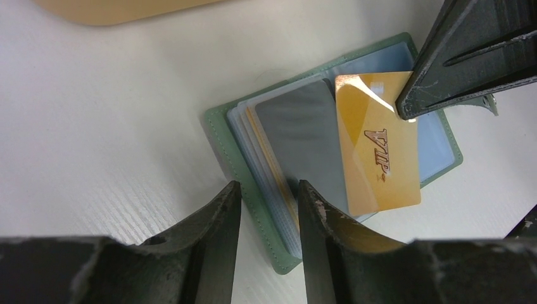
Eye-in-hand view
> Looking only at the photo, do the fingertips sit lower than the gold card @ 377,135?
Yes.
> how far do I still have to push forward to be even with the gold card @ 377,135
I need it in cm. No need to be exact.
4 centimetres forward.
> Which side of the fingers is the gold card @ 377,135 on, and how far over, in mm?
It's 68 millimetres to the right.
